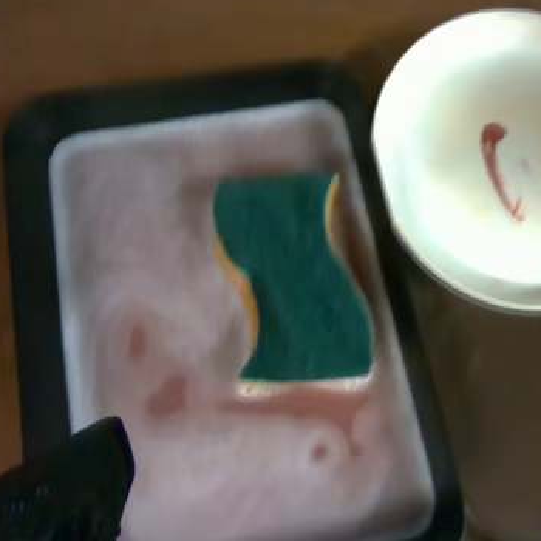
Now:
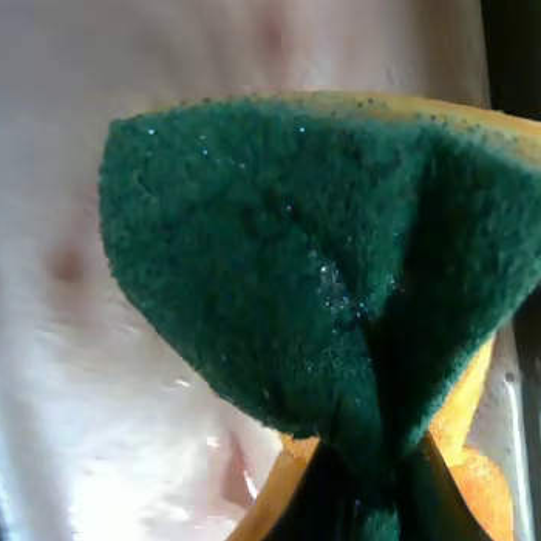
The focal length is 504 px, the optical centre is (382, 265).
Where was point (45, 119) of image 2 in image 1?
[130, 202]
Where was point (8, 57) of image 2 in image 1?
[116, 175]
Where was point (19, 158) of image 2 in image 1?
[113, 221]
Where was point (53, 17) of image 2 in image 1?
[141, 157]
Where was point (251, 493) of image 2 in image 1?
[232, 413]
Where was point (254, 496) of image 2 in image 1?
[234, 415]
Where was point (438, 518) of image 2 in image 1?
on the gripper
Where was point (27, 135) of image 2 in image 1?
[119, 210]
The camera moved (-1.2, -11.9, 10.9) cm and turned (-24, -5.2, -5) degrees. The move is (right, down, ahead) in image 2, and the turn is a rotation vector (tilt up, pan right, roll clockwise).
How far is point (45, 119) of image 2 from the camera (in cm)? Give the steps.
In image 1: (130, 202)
Lens distortion: small
Corrected for the turn = (130, 202) rotated by (24, 5.2, 5) degrees = (166, -55)
Parallax in y = -55 - 119 = -174 px
Pixels from centre = -55 - 265 = -320 px
Depth = (focal length * move down - pixels from centre * move ahead) / parallax = (504 * (-11.9) - (-320) * 10.9) / (-174) = (-5997.6 - (-3488)) / (-174) = -2509.6 / (-174) = 14.4 cm
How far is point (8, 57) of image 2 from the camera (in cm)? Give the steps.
In image 1: (116, 175)
Lens distortion: too large to triangulate
Depth by eye ~ 14.0 cm
